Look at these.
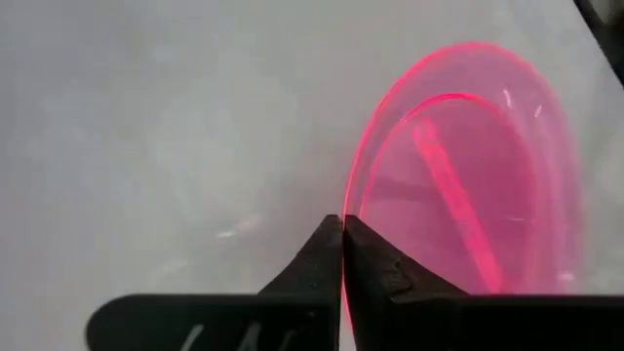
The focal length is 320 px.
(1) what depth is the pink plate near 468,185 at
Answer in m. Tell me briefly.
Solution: Roughly 0.174 metres.
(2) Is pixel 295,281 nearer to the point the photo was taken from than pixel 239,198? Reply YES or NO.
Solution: YES
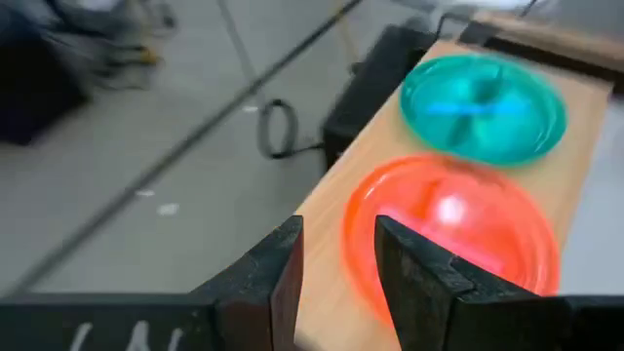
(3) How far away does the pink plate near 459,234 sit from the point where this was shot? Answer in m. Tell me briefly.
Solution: It's about 0.253 metres away.
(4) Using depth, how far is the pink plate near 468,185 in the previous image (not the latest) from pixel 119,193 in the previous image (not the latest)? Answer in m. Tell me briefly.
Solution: The distance is about 0.186 metres.
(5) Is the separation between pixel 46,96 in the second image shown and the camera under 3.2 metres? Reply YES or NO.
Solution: YES
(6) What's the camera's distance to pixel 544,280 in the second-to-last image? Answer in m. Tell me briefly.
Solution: About 0.178 metres.
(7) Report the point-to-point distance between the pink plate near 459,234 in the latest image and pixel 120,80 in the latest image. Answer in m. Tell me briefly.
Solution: Around 2.391 metres.
